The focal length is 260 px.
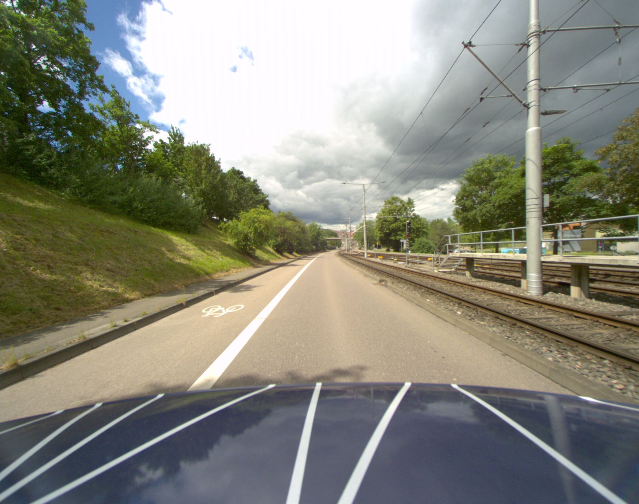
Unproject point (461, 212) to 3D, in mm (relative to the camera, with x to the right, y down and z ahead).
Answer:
(15204, -4237, 28126)

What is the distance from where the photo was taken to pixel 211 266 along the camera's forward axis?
15016mm

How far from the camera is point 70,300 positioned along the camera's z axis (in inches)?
253

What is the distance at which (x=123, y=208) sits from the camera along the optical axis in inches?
630

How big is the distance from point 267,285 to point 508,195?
65.0ft

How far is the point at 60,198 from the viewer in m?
13.8

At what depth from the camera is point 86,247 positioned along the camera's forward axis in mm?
9083

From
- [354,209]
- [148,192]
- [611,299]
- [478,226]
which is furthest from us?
[354,209]

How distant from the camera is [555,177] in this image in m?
18.5

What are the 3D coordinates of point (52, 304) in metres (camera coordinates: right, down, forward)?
(-6.08, 1.20, 6.01)

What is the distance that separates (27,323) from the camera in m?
5.16

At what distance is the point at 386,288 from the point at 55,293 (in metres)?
9.85

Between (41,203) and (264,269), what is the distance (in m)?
12.2

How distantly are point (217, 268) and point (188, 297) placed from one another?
22.1ft

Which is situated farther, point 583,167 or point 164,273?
point 583,167

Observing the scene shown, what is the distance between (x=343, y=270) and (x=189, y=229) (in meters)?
13.2

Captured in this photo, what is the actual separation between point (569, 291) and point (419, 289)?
4444 mm

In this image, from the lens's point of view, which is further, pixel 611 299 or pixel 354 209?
pixel 354 209

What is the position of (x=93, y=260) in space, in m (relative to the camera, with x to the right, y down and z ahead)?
(-7.41, 0.29, 8.66)

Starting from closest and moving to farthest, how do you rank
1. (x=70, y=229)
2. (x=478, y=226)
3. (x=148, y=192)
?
(x=70, y=229) → (x=148, y=192) → (x=478, y=226)

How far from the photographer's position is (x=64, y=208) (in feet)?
40.4

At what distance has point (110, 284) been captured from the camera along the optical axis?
26.1 feet
